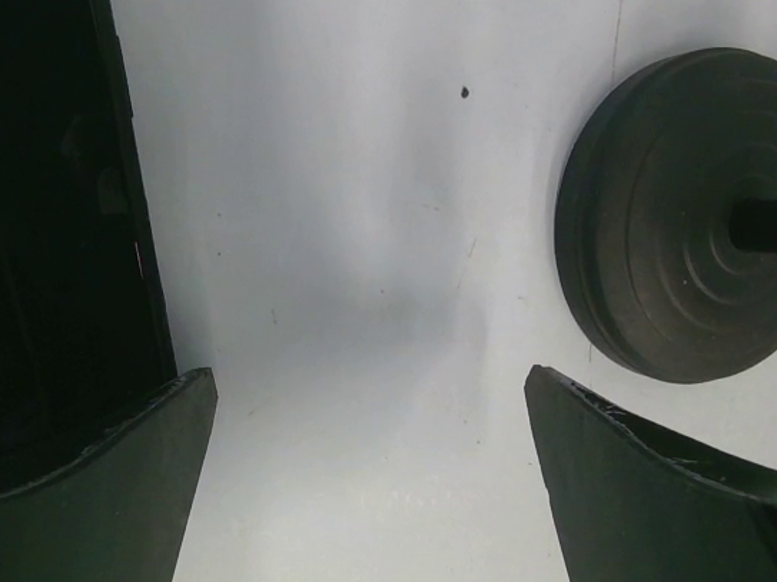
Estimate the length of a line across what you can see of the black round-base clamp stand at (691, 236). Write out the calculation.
Physical size ≈ 10.6 cm
Opposite edges: (691, 53), (691, 382)
Apparent size = 382 - 53 = 329 px
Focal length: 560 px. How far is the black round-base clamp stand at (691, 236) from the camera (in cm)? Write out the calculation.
Distance = focal length · physical size / apparent size = 560 · 10.6 / 329 = 18.0 cm
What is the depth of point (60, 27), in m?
0.124
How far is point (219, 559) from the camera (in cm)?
16.3
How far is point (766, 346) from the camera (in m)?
0.194
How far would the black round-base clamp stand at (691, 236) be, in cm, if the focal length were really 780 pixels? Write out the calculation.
Distance = focal length · physical size / apparent size = 780 · 10.6 / 329 = 25.1 cm
